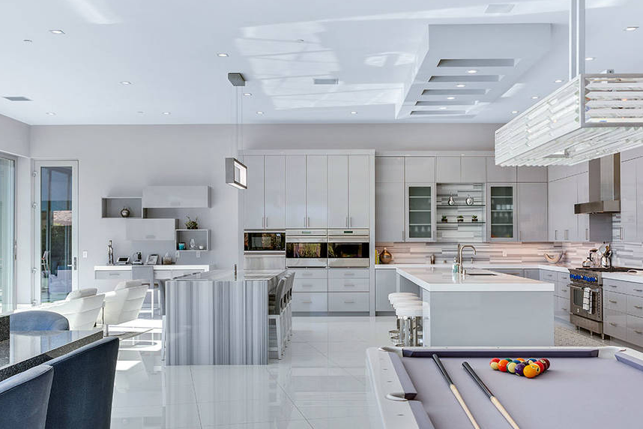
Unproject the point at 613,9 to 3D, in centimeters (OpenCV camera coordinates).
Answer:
(237, -166, 427)

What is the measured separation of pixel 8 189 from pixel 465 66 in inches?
297

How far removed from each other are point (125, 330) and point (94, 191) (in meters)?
2.88

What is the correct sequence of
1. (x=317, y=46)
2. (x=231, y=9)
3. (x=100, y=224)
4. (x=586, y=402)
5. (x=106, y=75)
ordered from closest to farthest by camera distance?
1. (x=586, y=402)
2. (x=231, y=9)
3. (x=317, y=46)
4. (x=106, y=75)
5. (x=100, y=224)

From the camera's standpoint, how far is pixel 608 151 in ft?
8.53

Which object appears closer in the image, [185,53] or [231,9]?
[231,9]

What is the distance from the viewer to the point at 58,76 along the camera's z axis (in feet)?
20.6

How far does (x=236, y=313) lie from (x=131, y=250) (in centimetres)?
439

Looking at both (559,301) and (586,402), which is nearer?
(586,402)

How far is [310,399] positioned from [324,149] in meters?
5.06

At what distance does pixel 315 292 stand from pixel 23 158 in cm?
537

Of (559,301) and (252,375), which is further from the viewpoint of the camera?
(559,301)

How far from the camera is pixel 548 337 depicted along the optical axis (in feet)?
14.7

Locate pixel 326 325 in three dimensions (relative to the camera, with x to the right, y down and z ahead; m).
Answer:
(0.07, 1.57, 7.48)

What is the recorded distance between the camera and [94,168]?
9.01 metres

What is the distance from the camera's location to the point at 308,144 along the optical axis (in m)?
8.85

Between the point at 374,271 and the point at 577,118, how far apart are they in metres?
6.36

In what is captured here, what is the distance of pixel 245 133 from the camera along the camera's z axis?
8.88 m

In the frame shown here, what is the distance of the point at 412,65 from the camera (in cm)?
579

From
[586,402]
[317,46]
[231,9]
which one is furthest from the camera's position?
[317,46]

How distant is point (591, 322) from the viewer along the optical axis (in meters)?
6.43

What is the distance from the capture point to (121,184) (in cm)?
898

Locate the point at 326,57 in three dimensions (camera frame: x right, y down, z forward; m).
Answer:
(0.05, -1.64, 5.58)
